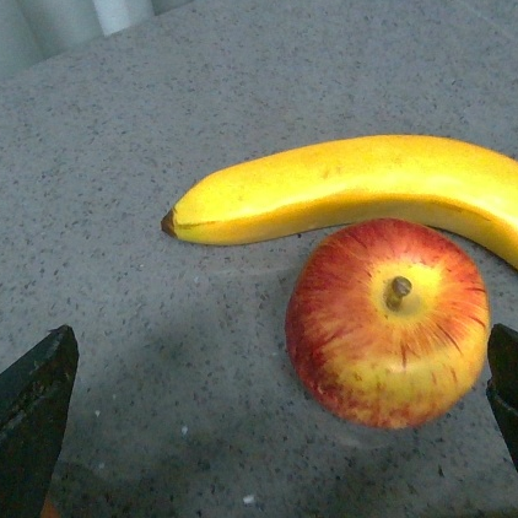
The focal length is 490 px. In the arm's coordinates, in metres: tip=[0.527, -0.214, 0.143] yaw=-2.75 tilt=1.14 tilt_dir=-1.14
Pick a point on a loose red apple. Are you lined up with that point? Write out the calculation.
Loose red apple: at (386, 320)
Going straight down, the gripper lands at: (271, 446)
Offset right in the picture ≈ 0.036 m
Offset up in the picture ≈ 0.024 m
Picture right, in the arm's axes = (cos(yaw), sin(yaw)) = (cos(-2.75), sin(-2.75)) = (-0.924, -0.382)
Picture up, in the arm's axes = (-sin(yaw), cos(yaw)) = (0.382, -0.924)
Move = offset right · picture right + offset up · picture up = 0.036 · (-0.924, -0.382) + 0.024 · (0.382, -0.924) = (-0.024, -0.036) m
Goal = tip + move = (0.527, -0.214) + (-0.024, -0.036) = (0.503, -0.250) m
Distance to move = √((-0.024)² + (-0.036)²) = 0.043 m
Lined up (within 0.02 m)? 0.043 ≥ 0.02, so no
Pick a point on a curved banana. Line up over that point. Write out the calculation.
Curved banana: at (389, 192)
Going straight down, the gripper lands at: (271, 446)
Offset right in the picture ≈ 0.055 m
Offset up in the picture ≈ 0.097 m
Picture right, in the arm's axes = (cos(yaw), sin(yaw)) = (cos(-2.75), sin(-2.75)) = (-0.924, -0.382)
Picture up, in the arm's axes = (-sin(yaw), cos(yaw)) = (0.382, -0.924)
Move = offset right · picture right + offset up · picture up = 0.055 · (-0.924, -0.382) + 0.097 · (0.382, -0.924) = (-0.014, -0.111) m
Goal = tip + move = (0.527, -0.214) + (-0.014, -0.111) = (0.513, -0.325) m
Distance to move = √((-0.014)² + (-0.111)²) = 0.112 m
Lined up already (within 0.02 m)? 0.112 ≥ 0.02, so no
